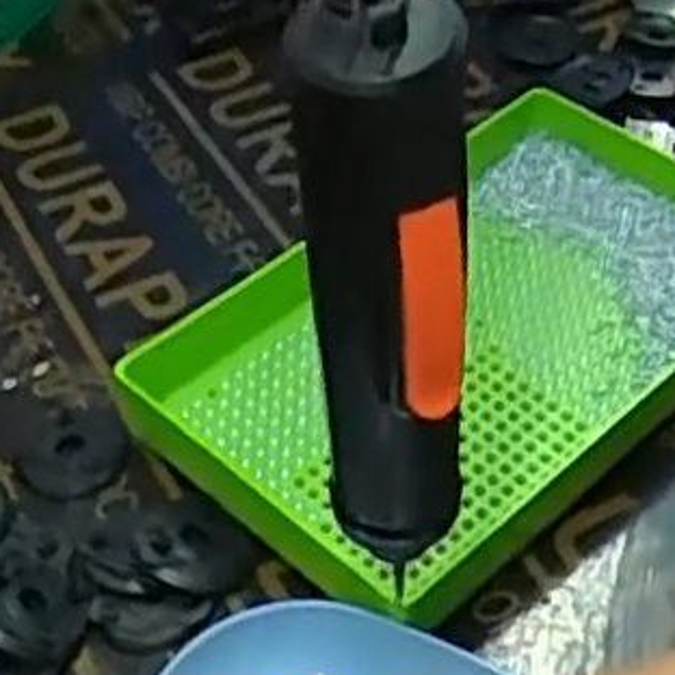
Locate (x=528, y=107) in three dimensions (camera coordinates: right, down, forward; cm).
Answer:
(8.3, -10.0, 58.6)

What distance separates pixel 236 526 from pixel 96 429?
0.077 metres

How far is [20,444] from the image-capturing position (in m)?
0.511

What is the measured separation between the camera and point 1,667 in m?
0.428

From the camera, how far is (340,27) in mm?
237

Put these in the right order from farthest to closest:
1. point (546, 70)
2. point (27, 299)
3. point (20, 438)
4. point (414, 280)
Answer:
point (546, 70) → point (27, 299) → point (20, 438) → point (414, 280)

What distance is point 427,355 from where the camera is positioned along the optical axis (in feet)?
0.896

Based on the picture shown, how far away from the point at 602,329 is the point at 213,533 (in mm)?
175

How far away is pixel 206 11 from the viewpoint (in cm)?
70.7

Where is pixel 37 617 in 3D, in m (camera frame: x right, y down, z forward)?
(-0.097, 0.091, 0.436)

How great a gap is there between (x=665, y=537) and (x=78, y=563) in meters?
0.206

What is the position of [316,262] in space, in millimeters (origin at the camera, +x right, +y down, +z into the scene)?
(-4, -16, 292)

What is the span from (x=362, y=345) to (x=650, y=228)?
0.941 feet

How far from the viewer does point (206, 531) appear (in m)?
0.469

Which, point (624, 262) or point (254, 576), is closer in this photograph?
point (254, 576)

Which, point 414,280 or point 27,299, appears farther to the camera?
point 27,299

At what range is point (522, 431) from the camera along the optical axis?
1.632ft

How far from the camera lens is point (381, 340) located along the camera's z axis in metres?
0.310

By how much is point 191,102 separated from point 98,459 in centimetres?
22.5

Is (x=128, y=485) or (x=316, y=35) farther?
(x=128, y=485)

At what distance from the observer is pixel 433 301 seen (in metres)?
0.264

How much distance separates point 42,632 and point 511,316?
0.220 metres

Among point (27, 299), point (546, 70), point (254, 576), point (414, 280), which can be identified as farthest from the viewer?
point (546, 70)
